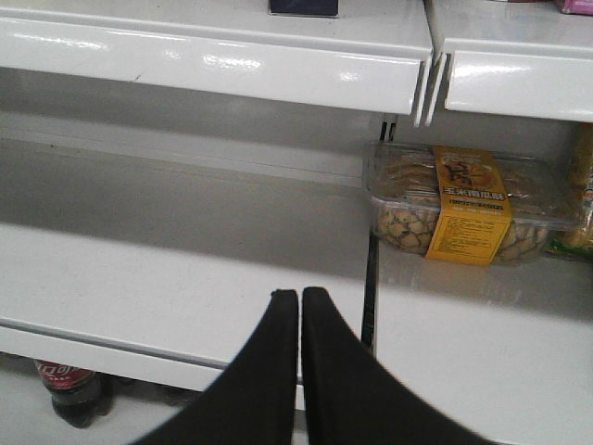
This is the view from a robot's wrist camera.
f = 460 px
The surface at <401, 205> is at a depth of 0.505 metres.
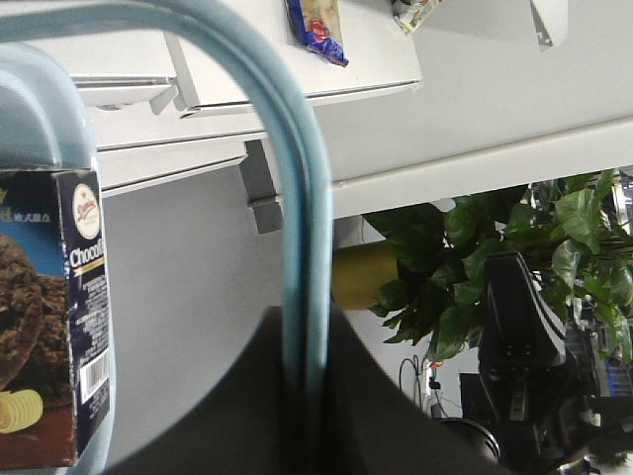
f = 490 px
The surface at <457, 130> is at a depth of 1.258 metres.
